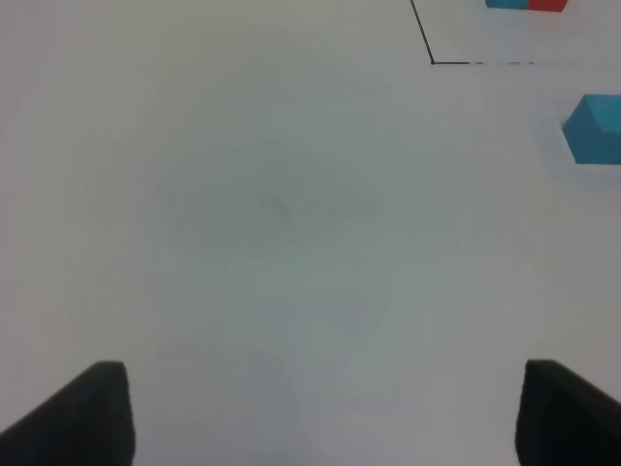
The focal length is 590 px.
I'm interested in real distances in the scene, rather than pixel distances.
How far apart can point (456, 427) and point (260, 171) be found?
0.221 meters

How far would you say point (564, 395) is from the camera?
102mm

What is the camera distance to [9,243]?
14.81 inches

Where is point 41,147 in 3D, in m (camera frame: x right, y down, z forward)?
(-0.197, -0.064, 0.426)

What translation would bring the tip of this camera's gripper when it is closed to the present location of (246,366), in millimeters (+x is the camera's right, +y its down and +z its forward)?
(-43, 45, 220)

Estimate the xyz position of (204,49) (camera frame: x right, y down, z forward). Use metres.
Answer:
(-0.096, -0.161, 0.509)

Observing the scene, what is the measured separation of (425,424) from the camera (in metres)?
0.334

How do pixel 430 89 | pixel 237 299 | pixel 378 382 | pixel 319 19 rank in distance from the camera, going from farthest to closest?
pixel 319 19, pixel 430 89, pixel 237 299, pixel 378 382

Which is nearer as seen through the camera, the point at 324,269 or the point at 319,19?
the point at 324,269

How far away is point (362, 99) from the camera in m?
0.492

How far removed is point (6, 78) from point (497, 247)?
1.295 feet

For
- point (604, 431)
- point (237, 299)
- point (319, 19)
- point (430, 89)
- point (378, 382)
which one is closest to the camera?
point (604, 431)

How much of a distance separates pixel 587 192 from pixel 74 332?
376mm

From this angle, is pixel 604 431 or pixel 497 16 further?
pixel 497 16

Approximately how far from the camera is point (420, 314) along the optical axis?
376 millimetres

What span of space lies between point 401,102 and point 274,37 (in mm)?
131

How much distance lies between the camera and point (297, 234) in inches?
15.89

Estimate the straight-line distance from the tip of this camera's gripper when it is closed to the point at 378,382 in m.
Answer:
0.231

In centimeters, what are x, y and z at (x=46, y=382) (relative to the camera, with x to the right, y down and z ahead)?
(-14.8, 8.0, 32.6)

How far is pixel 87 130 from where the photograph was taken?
441 mm

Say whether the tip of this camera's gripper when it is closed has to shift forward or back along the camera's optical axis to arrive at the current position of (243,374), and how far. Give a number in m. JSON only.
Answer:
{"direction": "forward", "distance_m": 0.217}

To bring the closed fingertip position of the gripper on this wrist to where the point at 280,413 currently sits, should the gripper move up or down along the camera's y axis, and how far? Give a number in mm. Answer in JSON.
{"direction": "down", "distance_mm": 68}

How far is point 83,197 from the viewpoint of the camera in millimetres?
403

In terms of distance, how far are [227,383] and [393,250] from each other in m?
0.144

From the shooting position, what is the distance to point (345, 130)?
1.537 feet

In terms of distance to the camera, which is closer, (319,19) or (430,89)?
(430,89)
